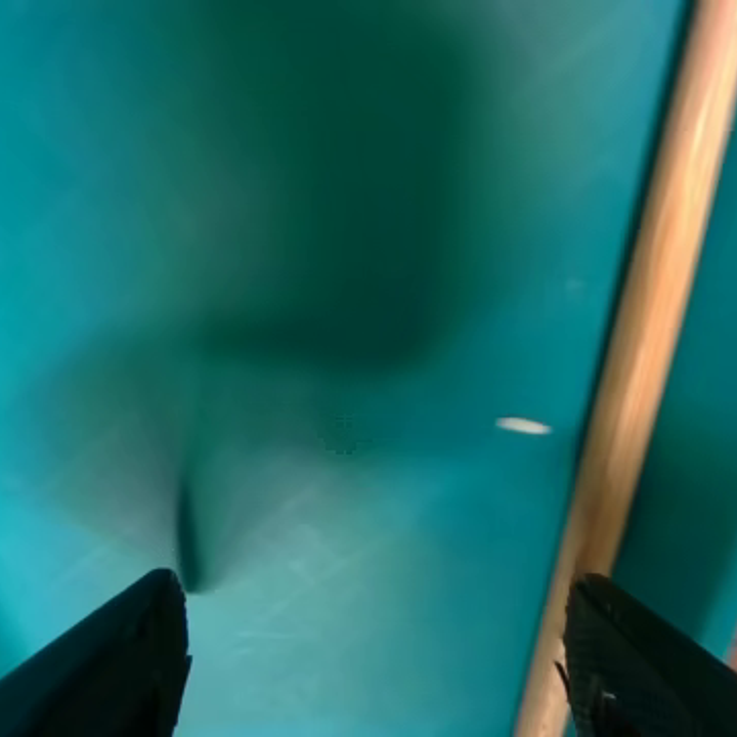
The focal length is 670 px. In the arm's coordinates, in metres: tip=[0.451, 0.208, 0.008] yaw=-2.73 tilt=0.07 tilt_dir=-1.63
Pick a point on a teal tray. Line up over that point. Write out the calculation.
Teal tray: pixel (31, 244)
Spot straight below the gripper: (370, 569)
Offset right in the image ≈ -0.044 m
Offset up in the image ≈ 0.051 m
Image right, in the arm's axes = (cos(yaw), sin(yaw)) = (cos(-2.73), sin(-2.73)) = (-0.916, -0.400)
Image up, in the arm's axes = (-sin(yaw), cos(yaw)) = (0.400, -0.916)
Move = offset right × image right + offset up × image up = -0.044 × (-0.916, -0.400) + 0.051 × (0.400, -0.916) = (0.061, -0.029) m
Goal = tip + move = (0.451, 0.208) + (0.061, -0.029) = (0.512, 0.179) m
Distance to move = √(0.061² + (-0.029)²) = 0.068 m
Lined up already (within 0.02 m)? 0.068 ≥ 0.02, so no
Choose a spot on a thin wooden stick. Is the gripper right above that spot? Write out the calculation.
Thin wooden stick: pixel (656, 308)
Spot straight below the gripper: (370, 569)
Offset right in the image ≈ 0.036 m
Offset up in the image ≈ 0.044 m
Image right, in the arm's axes = (cos(yaw), sin(yaw)) = (cos(-2.73), sin(-2.73)) = (-0.916, -0.400)
Image up, in the arm's axes = (-sin(yaw), cos(yaw)) = (0.400, -0.916)
Move = offset right × image right + offset up × image up = 0.036 × (-0.916, -0.400) + 0.044 × (0.400, -0.916) = (-0.015, -0.055) m
Goal = tip + move = (0.451, 0.208) + (-0.015, -0.055) = (0.436, 0.153) m
Distance to move = √((-0.015)² + (-0.055)²) = 0.057 m
Lined up (within 0.02 m)? 0.057 ≥ 0.02, so no
